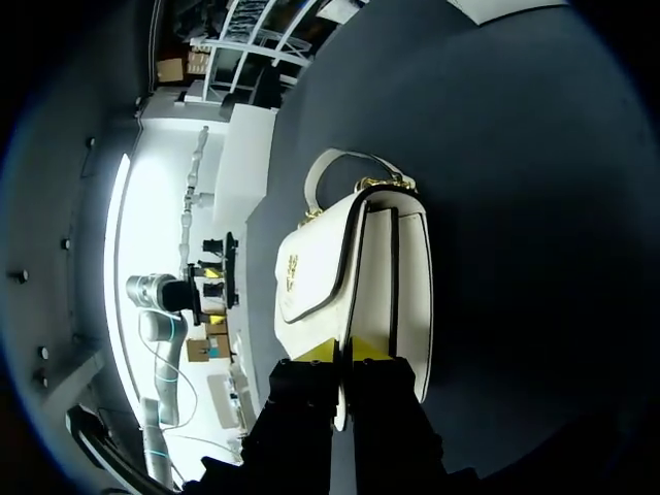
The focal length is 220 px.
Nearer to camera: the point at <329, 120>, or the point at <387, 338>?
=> The point at <387, 338>.
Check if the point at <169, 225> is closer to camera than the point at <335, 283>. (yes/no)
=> No.
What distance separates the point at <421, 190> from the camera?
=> 0.155 meters.
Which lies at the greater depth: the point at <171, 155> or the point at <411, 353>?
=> The point at <171, 155>.
